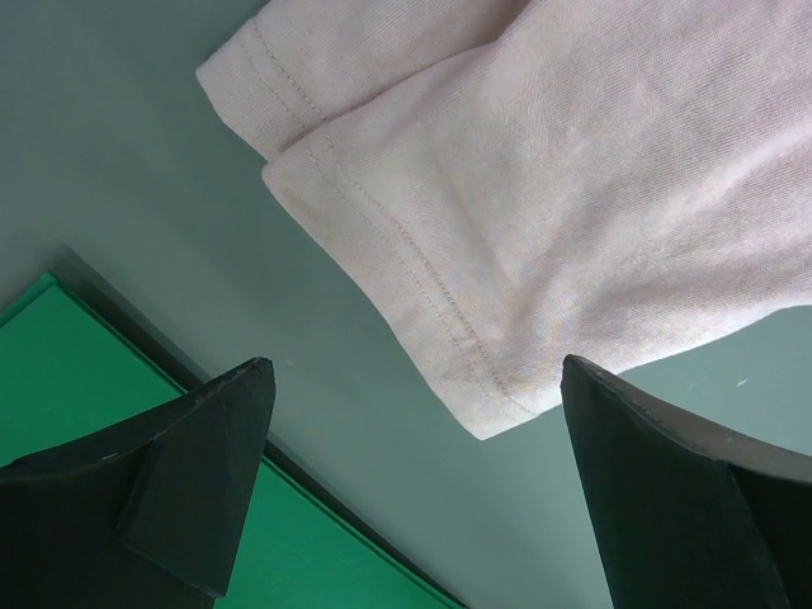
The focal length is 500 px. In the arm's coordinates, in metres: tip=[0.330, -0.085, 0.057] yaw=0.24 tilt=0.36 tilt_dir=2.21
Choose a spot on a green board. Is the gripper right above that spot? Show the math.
Green board: at (71, 379)
Where the gripper would land: (429, 313)
Error right in the picture ≈ -0.149 m
Error up in the picture ≈ -0.038 m
Picture right, in the arm's axes = (cos(yaw), sin(yaw)) = (cos(0.24), sin(0.24)) = (0.971, 0.238)
Picture up, in the arm's axes = (-sin(yaw), cos(yaw)) = (-0.238, 0.971)
Move = error right · picture right + error up · picture up = -0.149 · (0.971, 0.238) + (-0.038) · (-0.238, 0.971) = (-0.136, -0.072) m
New position = tip + move = (0.330, -0.085) + (-0.136, -0.072) = (0.194, -0.157) m
Distance to move = √((-0.136)² + (-0.072)²) = 0.154 m
Lined up (within 0.02 m)? 0.154 ≥ 0.02, so no
